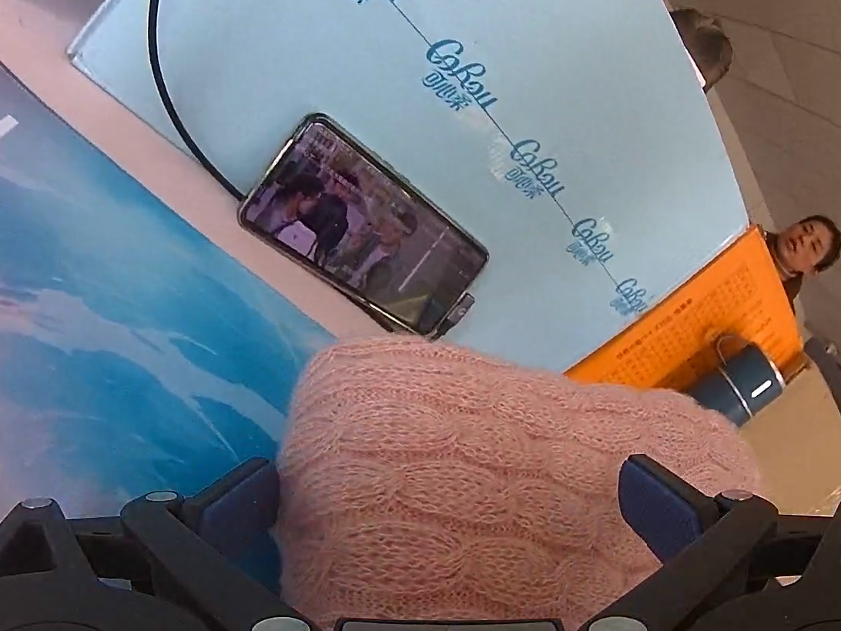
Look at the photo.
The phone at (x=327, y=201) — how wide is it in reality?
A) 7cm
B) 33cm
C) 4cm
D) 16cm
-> A
